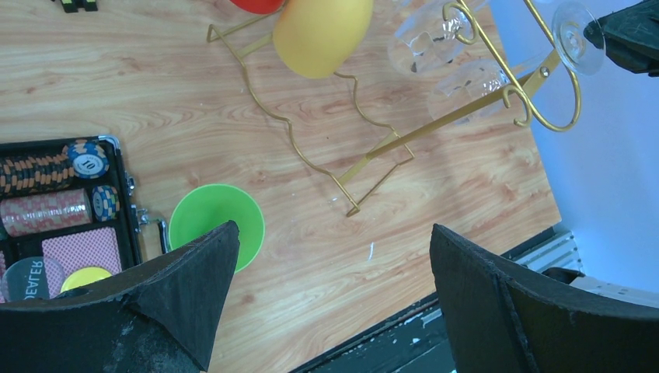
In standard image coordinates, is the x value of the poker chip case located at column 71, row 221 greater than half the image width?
no
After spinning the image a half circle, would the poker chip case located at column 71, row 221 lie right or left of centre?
right
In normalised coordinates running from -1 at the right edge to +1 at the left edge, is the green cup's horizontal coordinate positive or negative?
positive
